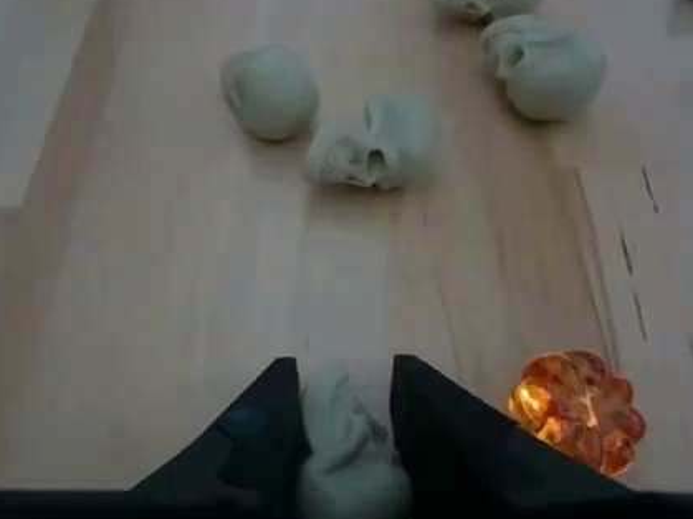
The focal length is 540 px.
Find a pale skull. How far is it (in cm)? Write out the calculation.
Location: (372, 152)
Edges: (313, 142), (435, 142)
Size in the image = 435 - 313 = 122 px
Actual size ~ 2.8 cm
Depth = focal length * actual size / size in the image = 540 * 2.8 / 122 = 12.4 cm
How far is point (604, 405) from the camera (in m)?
0.096
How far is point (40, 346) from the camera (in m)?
0.118
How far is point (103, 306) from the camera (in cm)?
12.2
